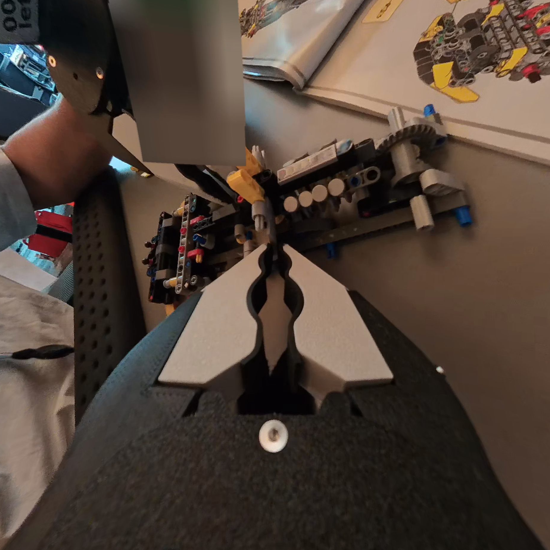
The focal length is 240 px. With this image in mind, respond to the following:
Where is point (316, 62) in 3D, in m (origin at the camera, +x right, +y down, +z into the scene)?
(0.032, -0.164, 0.182)

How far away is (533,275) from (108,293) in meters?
0.322

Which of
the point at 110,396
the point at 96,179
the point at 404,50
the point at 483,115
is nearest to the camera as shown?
the point at 110,396

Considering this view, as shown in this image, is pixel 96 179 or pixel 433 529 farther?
pixel 96 179

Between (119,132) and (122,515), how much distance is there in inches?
8.31

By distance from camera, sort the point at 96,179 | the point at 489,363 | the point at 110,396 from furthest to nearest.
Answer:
1. the point at 96,179
2. the point at 489,363
3. the point at 110,396

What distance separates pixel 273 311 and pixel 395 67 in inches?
6.87

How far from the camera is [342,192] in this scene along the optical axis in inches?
4.51

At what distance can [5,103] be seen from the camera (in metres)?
1.000

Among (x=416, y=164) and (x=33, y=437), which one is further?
(x=33, y=437)

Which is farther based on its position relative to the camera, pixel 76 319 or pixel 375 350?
pixel 76 319

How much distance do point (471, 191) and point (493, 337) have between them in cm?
6.8

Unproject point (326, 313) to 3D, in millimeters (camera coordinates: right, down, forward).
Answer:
(19, 14, 85)

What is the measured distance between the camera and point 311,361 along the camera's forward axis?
0.226 ft

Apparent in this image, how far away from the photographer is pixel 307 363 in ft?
0.226

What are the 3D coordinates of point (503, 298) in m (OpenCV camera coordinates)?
(0.094, 0.010, 0.098)

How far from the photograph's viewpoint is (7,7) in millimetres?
131

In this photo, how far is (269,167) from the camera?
196mm

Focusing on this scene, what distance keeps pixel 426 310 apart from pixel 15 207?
48.0 centimetres

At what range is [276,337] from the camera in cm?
15.3

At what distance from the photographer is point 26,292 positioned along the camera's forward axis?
0.316 meters

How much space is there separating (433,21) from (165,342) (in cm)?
22.8

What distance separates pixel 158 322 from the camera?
228mm
